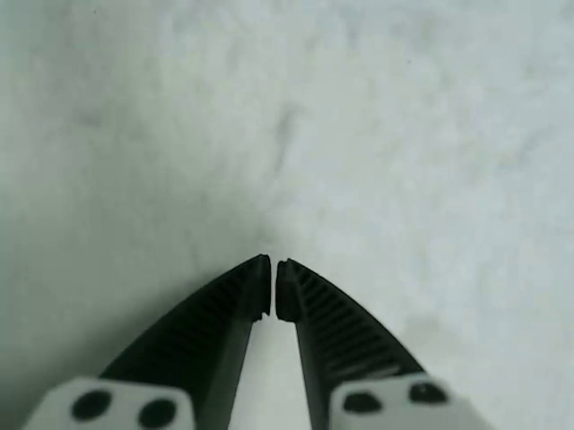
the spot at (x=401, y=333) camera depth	13.8cm
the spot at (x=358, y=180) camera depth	13.7cm
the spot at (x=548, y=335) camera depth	14.3cm
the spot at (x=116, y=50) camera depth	13.4cm
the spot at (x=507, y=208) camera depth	14.1cm
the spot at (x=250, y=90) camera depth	13.7cm
